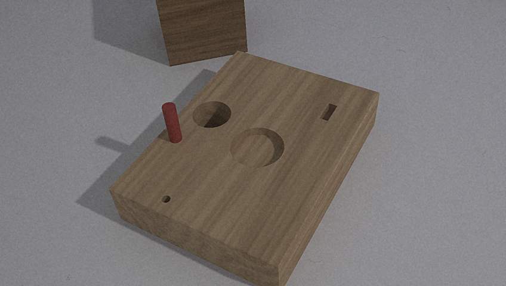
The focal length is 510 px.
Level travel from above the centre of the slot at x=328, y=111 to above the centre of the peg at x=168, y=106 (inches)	3.4 inches
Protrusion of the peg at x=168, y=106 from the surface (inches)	0.9 inches
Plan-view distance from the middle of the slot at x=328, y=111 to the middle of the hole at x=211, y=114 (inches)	2.6 inches
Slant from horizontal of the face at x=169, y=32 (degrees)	90 deg
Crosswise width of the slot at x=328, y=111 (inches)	0.2 inches
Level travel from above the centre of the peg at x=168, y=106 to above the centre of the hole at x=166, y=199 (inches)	1.6 inches
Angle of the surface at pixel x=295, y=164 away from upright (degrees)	90 deg
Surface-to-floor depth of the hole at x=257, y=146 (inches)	0.2 inches
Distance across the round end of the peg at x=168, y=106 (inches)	0.3 inches
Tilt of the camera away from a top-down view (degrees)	44 deg
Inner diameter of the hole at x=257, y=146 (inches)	1.1 inches
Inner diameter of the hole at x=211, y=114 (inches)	0.9 inches
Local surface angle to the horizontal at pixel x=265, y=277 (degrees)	90 deg
